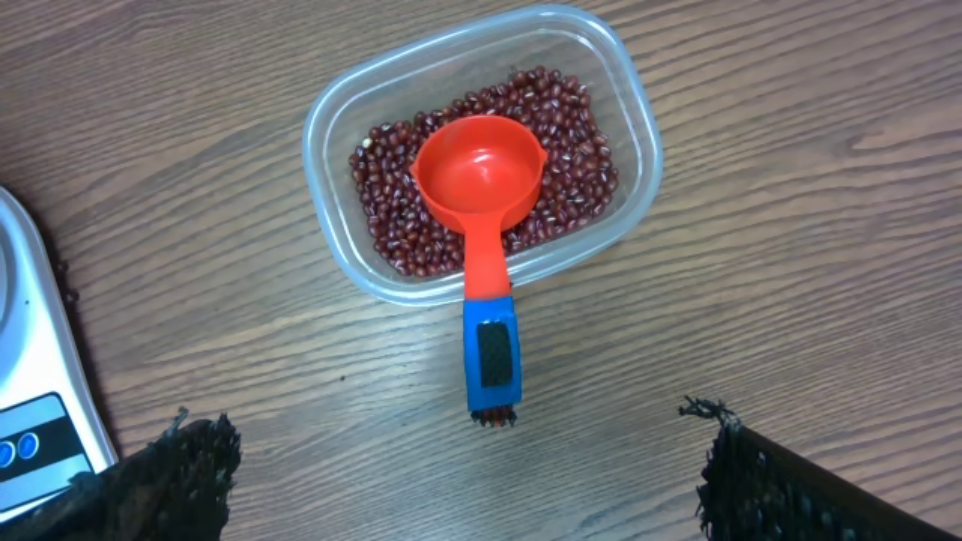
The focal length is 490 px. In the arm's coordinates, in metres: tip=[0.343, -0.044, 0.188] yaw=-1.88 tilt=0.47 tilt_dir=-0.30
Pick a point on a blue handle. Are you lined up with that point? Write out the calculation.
Blue handle: pixel (492, 346)
Going straight down, the gripper lands at: (478, 364)
Offset right in the picture ≈ 0.005 m
Offset up in the picture ≈ 0.007 m
Picture right, in the arm's axes = (cos(yaw), sin(yaw)) = (cos(-1.88), sin(-1.88)) = (-0.304, -0.953)
Picture up, in the arm's axes = (-sin(yaw), cos(yaw)) = (0.953, -0.304)
Move = offset right × picture right + offset up × picture up = 0.005 × (-0.304, -0.953) + 0.007 × (0.953, -0.304) = (0.005, -0.007) m
Goal = tip + move = (0.343, -0.044) + (0.005, -0.007) = (0.348, -0.051) m
Distance to move = √(0.005² + (-0.007)²) = 0.009 m
Lined up (within 0.02 m)? 0.009 < 0.02, so yes
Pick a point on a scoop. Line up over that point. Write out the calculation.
Scoop: pixel (475, 167)
Going straight down, the gripper lands at: (478, 364)
Offset right in the picture ≈ -0.003 m
Offset up in the picture ≈ 0.096 m
Picture right, in the arm's axes = (cos(yaw), sin(yaw)) = (cos(-1.88), sin(-1.88)) = (-0.304, -0.953)
Picture up, in the arm's axes = (-sin(yaw), cos(yaw)) = (0.953, -0.304)
Move = offset right × picture right + offset up × picture up = -0.003 × (-0.304, -0.953) + 0.096 × (0.953, -0.304) = (0.092, -0.026) m
Goal = tip + move = (0.343, -0.044) + (0.092, -0.026) = (0.435, -0.070) m
Distance to move = √(0.092² + (-0.026)²) = 0.096 m
Lined up to begin with (within 0.02 m)? 0.096 ≥ 0.02, so no
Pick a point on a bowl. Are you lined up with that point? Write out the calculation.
Bowl: pixel (556, 36)
Going straight down, the gripper lands at: (478, 364)
Offset right in the picture ≈ 0.035 m
Offset up in the picture ≈ 0.152 m
Picture right, in the arm's axes = (cos(yaw), sin(yaw)) = (cos(-1.88), sin(-1.88)) = (-0.304, -0.953)
Picture up, in the arm's axes = (-sin(yaw), cos(yaw)) = (0.953, -0.304)
Move = offset right × picture right + offset up × picture up = 0.035 × (-0.304, -0.953) + 0.152 × (0.953, -0.304) = (0.134, -0.080) m
Goal = tip + move = (0.343, -0.044) + (0.134, -0.080) = (0.477, -0.124) m
Distance to move = √(0.134² + (-0.080)²) = 0.156 m
Lined up (within 0.02 m)? 0.156 ≥ 0.02, so no
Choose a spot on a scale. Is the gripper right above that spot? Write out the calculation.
Scale: pixel (54, 442)
Going straight down, the gripper lands at: (478, 364)
Offset right in the picture ≈ -0.241 m
Offset up in the picture ≈ -0.060 m
Picture right, in the arm's axes = (cos(yaw), sin(yaw)) = (cos(-1.88), sin(-1.88)) = (-0.304, -0.953)
Picture up, in the arm's axes = (-sin(yaw), cos(yaw)) = (0.953, -0.304)
Move = offset right × picture right + offset up × picture up = -0.241 × (-0.304, -0.953) + (-0.060) × (0.953, -0.304) = (0.016, 0.248) m
Goal = tip + move = (0.343, -0.044) + (0.016, 0.248) = (0.359, 0.204) m
Distance to move = √(0.016² + 0.248²) = 0.249 m
Lined up (within 0.02 m)? 0.249 ≥ 0.02, so no
